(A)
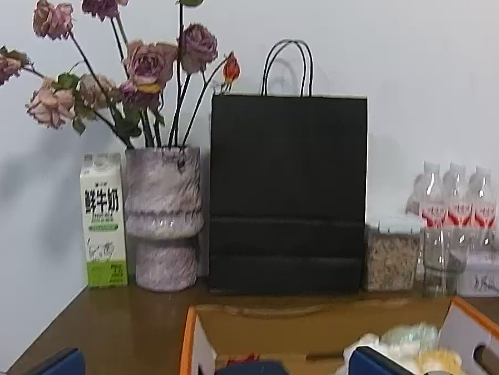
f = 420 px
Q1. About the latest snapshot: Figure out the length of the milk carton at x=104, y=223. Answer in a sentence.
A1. The physical length of the milk carton at x=104, y=223 comes to roughly 23.7cm.

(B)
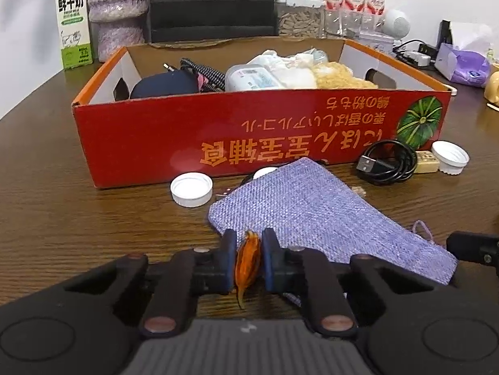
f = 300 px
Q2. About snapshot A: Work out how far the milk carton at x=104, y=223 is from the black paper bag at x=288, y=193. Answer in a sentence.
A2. The actual distance between the milk carton at x=104, y=223 and the black paper bag at x=288, y=193 is close to 31.6cm.

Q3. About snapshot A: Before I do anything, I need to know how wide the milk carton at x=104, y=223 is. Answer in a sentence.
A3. The milk carton at x=104, y=223 measures 7.3cm across.

